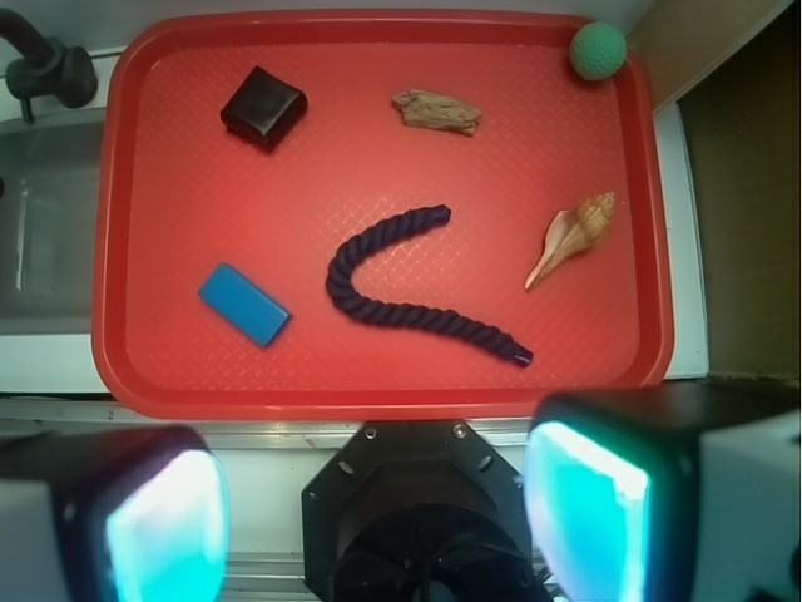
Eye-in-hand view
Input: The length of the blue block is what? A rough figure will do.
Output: About 60mm
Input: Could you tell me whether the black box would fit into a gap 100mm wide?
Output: Yep
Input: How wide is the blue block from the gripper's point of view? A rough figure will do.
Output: About 30mm
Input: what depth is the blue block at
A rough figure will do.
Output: About 278mm
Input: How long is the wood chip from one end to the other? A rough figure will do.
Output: About 63mm
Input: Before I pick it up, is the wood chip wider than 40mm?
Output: Nope
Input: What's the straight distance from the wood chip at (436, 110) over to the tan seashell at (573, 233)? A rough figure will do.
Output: About 129mm
